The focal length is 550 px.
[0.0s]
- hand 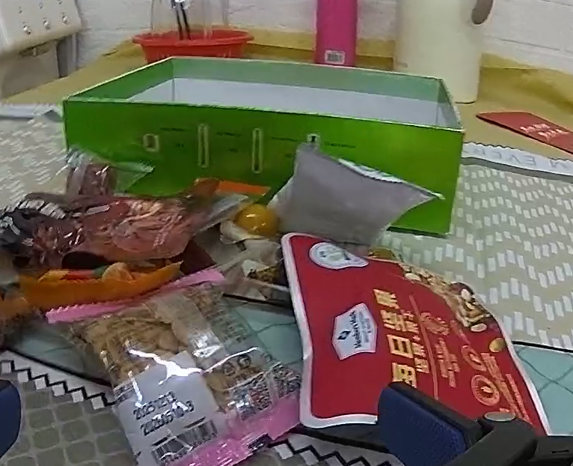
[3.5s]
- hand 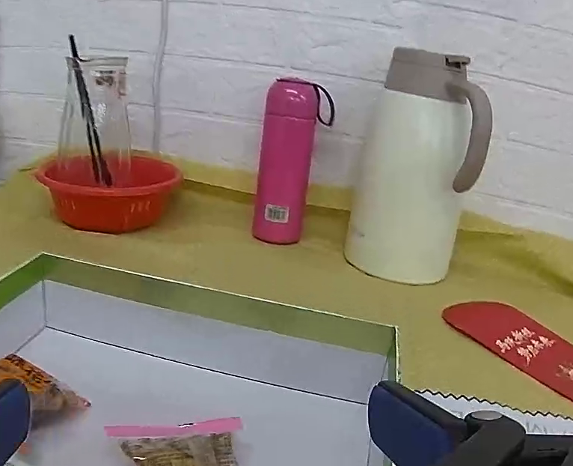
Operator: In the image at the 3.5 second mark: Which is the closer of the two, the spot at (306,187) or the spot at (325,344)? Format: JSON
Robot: {"result": "spot at (325,344)"}
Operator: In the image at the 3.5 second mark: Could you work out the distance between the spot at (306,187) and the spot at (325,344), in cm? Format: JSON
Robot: {"result_cm": 33.3}
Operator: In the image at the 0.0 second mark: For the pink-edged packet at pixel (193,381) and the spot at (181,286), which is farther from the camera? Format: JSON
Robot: {"result": "spot at (181,286)"}
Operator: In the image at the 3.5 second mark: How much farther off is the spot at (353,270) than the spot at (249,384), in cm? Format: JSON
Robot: {"result_cm": 24.6}
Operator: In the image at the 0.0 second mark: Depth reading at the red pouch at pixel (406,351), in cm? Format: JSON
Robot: {"result_cm": 21.4}
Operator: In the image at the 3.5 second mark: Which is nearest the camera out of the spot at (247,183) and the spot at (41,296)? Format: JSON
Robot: {"result": "spot at (41,296)"}
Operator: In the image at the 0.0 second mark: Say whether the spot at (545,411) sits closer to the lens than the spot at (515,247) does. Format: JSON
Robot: {"result": true}
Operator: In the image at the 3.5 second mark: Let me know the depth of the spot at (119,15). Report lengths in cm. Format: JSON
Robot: {"result_cm": 73.4}
